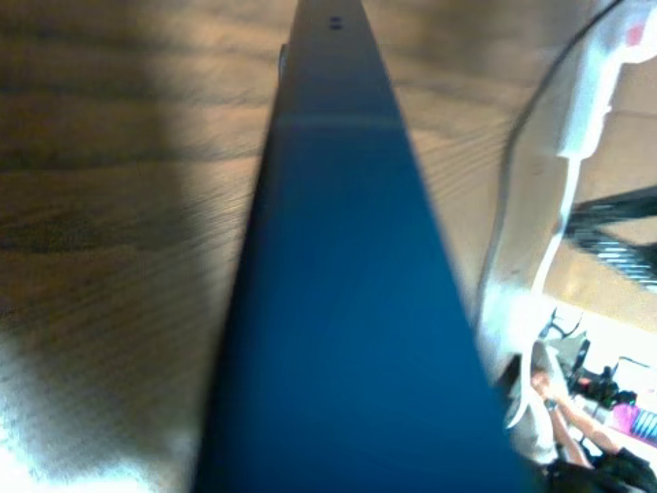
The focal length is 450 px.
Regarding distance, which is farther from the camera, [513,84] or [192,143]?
[513,84]

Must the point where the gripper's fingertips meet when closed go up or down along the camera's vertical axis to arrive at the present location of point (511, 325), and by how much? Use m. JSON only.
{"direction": "down", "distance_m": 0.063}

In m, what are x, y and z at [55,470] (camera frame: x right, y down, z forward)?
(-0.052, 0.043, 0.082)

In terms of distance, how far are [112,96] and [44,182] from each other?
24mm

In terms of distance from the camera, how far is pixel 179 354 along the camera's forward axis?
132 mm

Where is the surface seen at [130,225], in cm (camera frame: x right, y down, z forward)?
(-4.9, -0.5, 10.8)

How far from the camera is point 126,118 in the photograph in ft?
0.326

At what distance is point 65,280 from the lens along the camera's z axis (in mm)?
98

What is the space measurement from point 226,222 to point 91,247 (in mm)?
40

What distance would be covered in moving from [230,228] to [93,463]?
0.075 meters

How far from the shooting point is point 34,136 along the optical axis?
85mm

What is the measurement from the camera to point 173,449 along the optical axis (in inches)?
5.57

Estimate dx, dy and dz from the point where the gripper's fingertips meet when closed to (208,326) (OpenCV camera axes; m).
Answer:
(-0.034, -0.009, 0.044)

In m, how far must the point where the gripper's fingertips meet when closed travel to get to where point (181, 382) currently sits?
0.059

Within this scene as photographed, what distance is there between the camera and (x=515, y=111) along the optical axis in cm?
32.6

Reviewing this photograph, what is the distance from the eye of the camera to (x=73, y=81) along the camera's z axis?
8.8 cm

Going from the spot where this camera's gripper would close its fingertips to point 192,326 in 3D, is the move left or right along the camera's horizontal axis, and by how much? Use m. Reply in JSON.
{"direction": "left", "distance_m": 0.038}

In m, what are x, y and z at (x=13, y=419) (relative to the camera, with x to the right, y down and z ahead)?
(-0.071, 0.039, 0.097)

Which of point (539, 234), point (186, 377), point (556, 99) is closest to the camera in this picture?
point (186, 377)

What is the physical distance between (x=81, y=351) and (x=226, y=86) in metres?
0.077

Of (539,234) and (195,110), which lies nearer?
(195,110)

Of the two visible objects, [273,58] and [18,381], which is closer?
[18,381]

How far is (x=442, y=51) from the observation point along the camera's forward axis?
0.210 meters

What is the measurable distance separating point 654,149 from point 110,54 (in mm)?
935

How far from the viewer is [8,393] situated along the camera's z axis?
0.312ft

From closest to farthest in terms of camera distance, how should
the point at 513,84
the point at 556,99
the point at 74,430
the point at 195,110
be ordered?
the point at 74,430 < the point at 195,110 < the point at 513,84 < the point at 556,99

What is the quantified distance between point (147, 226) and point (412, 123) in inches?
5.46
